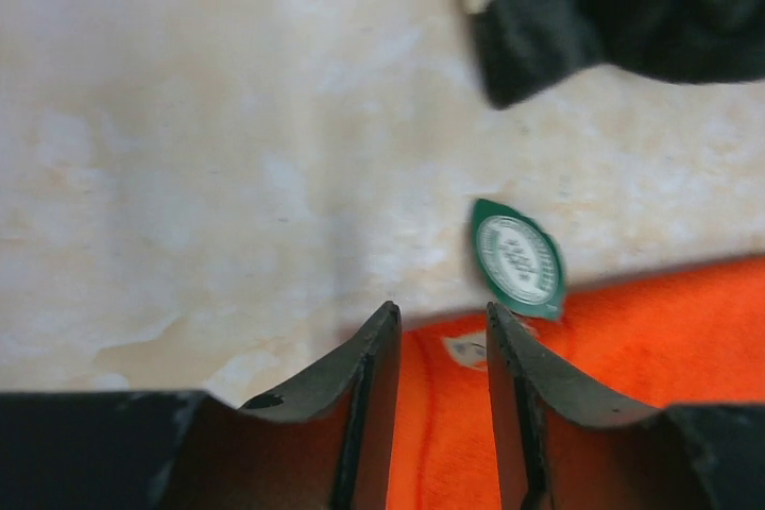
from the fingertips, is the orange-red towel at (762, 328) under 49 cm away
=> yes
